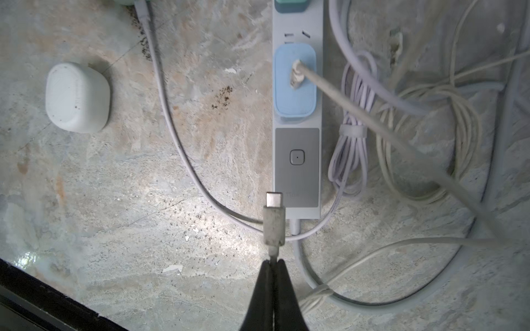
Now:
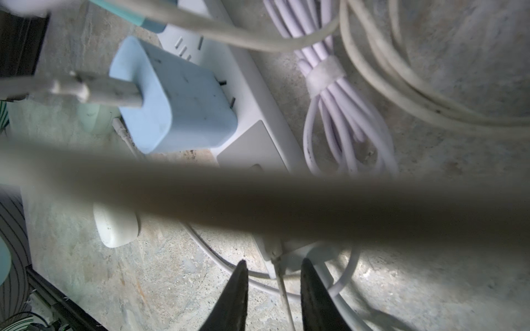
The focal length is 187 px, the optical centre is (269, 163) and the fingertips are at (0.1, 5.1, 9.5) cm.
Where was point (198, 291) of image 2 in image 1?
[162, 212]
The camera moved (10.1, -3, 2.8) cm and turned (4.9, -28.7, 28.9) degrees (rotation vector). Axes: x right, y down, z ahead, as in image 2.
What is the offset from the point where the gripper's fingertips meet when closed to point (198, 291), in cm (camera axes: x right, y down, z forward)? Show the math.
In image 1: (162, 212)
Lens distortion: small
Without the rotation = (162, 212) rotated by (-4.9, 28.7, -28.9) degrees = (297, 244)
Parallax in x = 297 - 198 = 99 px
Pixels from centre = 297 - 269 = 28 px
Depth = (focal length * move right - pixels from centre * move ahead) / parallax = (187 * 10.1 - 28 * 2.8) / 99 = (1888.7 - 78.4) / 99 = 1810.3 / 99 = 18.3 cm
Right of the camera ≈ -7.0 cm
Down from the camera ≈ 11.8 cm
From the fingertips = (right, down, depth) - fingertips = (-7.0, 11.8, 18.3) - (0.1, 5.1, 9.5) = (-7.1, 6.7, 8.8) cm
Between the fingers? no
